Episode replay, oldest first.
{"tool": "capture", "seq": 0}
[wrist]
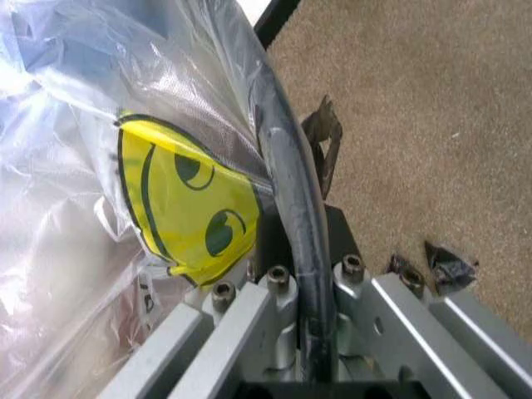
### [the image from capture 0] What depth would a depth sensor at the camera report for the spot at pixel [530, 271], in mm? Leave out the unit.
317

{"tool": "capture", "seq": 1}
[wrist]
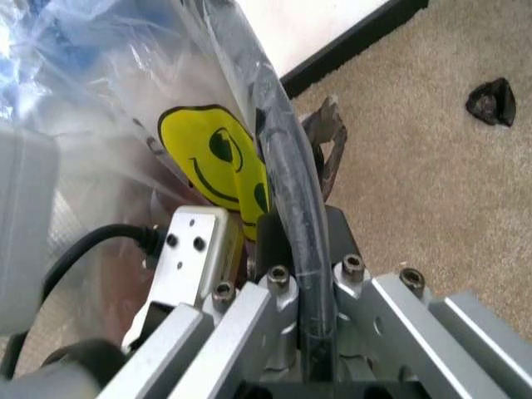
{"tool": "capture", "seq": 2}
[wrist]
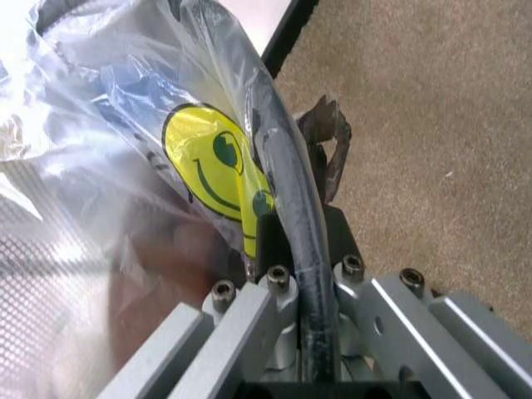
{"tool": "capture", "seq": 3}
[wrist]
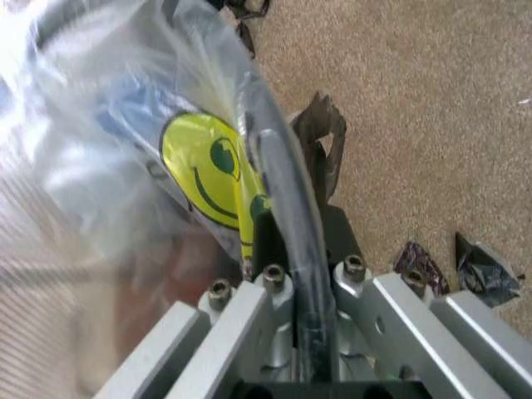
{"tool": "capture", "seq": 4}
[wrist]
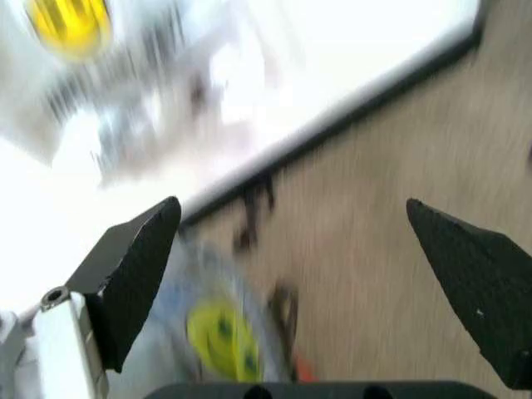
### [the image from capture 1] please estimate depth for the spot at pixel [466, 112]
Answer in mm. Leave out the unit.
424

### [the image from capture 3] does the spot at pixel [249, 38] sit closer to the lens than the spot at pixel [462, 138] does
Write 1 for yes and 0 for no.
0

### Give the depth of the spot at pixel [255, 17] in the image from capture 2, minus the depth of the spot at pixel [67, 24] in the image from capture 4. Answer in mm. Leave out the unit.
100

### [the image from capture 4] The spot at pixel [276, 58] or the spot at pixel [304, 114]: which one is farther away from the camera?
spot at pixel [304, 114]

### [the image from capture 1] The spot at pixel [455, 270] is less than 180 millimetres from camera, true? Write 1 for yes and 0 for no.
0

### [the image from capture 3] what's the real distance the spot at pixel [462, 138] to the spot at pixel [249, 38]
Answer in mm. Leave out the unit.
291

